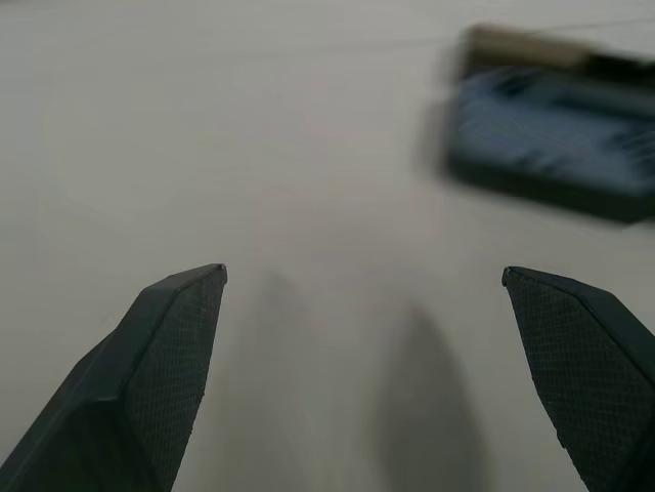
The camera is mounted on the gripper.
Question: Could you tell me how far apart the spot at pixel (186,388) and the spot at pixel (625,343) really are in millimeters? Reply in plain English.
Answer: About 74 mm apart.

Question: The spot at pixel (187,394) nearer to the lens than the spot at pixel (647,192)? Return a boolean.
Answer: True

Question: How far off is the spot at pixel (604,421) from whoever took this picture in millimeters? Reply in plain English.
Answer: Its depth is about 64 mm.

Question: distance from camera to the spot at pixel (540,345) in millimeters? Reply in plain English.
Answer: Estimated at 83 mm.

Question: What's the depth to the spot at pixel (625,343) in millimeters? Reply in plain English.
Answer: 62 mm, roughly.

Question: Does the spot at pixel (560,306) sit beyond the 40 mm mark from the camera? Return a boolean.
Answer: True

Question: Along the viewing direction, how far away is the spot at pixel (186,388) in millimeters? Reply in plain English.
Answer: Approximately 73 mm.

